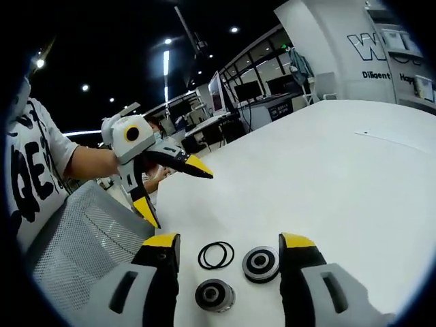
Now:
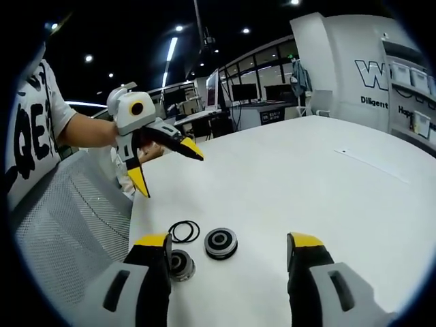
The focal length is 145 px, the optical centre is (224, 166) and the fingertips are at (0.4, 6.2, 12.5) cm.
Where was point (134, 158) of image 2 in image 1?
[138, 187]
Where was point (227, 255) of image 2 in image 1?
[270, 278]
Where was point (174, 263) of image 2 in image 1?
[210, 295]
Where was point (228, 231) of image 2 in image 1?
[268, 250]
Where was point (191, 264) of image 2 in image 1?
[231, 293]
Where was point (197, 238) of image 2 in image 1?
[233, 261]
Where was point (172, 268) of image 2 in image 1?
[208, 300]
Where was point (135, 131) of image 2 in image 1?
[136, 157]
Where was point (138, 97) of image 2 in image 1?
[132, 121]
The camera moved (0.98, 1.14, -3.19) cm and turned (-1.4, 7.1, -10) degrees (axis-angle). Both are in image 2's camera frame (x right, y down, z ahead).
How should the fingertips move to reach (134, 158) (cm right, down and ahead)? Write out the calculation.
Match in image 1: (138, 187)
Lens distortion: too large to triangulate
Depth by eye ~ 19.2 cm
Right of the camera ~ -14.0 cm
Down from the camera ~ -1.3 cm
From the fingertips = (right, down, depth) - fingertips = (-14.0, -1.3, 19.2) - (0.4, 6.2, 12.5) = (-14.4, -7.5, 6.7) cm
If I closed now, would that point be between the fingertips? no
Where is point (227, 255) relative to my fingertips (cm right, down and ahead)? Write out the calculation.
Match in image 1: (270, 278)
Lens distortion: too large to triangulate
Depth by eye ~ 15.3 cm
Right of the camera ~ 0.3 cm
Down from the camera ~ 10.9 cm
From the fingertips = (right, down, depth) - fingertips = (0.3, 10.9, 15.3) - (0.4, 6.2, 12.5) = (-0.1, 4.7, 2.8) cm
If I closed now, would that point be between the fingertips? no
